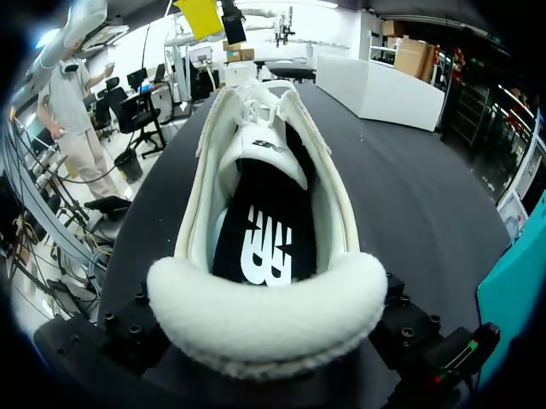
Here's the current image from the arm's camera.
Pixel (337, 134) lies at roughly 289 millimeters from the camera.
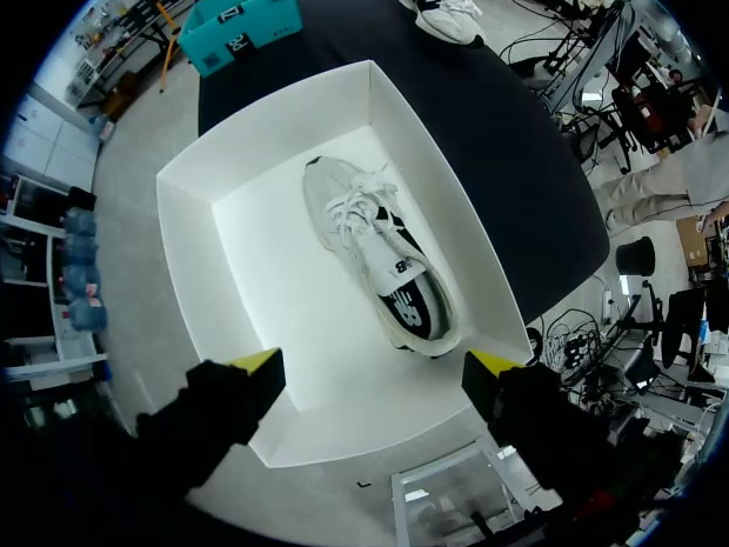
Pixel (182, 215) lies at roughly 259 millimeters from the camera.
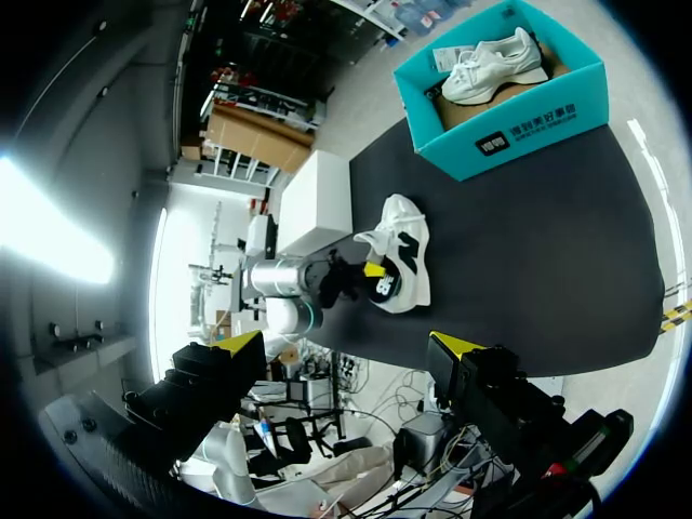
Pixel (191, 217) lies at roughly 4009 millimeters from the camera.
